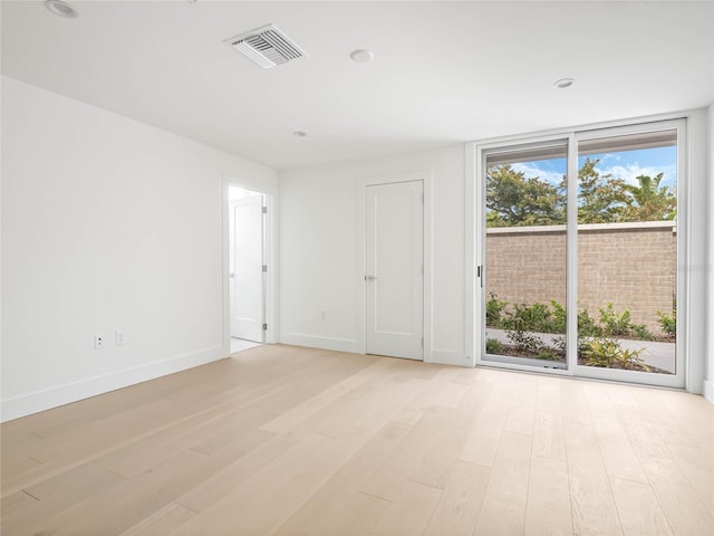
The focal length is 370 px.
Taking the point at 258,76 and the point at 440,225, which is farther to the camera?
the point at 440,225

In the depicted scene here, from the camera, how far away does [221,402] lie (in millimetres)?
3023

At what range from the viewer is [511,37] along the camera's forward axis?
218 cm

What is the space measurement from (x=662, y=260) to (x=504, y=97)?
7.20 feet

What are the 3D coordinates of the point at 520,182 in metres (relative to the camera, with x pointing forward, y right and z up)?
(4.06, 1.81, 0.95)

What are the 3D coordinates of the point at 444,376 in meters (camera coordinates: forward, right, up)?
(3.72, 0.89, -1.11)

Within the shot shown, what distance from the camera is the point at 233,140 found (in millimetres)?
4004

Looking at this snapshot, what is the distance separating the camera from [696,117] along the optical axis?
3.23 meters

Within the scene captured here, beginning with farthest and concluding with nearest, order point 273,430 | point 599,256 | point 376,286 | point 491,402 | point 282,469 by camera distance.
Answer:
point 376,286, point 599,256, point 491,402, point 273,430, point 282,469

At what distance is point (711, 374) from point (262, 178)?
16.9 feet

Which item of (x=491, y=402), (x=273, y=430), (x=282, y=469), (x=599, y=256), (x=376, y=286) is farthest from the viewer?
(x=376, y=286)

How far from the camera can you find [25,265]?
2730 mm

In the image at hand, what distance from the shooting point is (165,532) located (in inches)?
61.1

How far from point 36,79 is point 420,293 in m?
3.90

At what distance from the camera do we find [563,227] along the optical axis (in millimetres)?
3816

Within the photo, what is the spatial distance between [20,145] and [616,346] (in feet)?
17.9

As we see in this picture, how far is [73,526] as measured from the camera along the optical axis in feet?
5.22

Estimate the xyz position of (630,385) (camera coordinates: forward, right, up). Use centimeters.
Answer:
(346, 259, -111)

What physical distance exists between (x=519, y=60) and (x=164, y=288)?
3.69 metres

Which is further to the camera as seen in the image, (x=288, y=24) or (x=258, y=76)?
(x=258, y=76)

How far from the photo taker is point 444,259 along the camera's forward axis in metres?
4.22

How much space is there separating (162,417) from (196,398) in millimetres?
395

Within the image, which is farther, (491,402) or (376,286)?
(376,286)
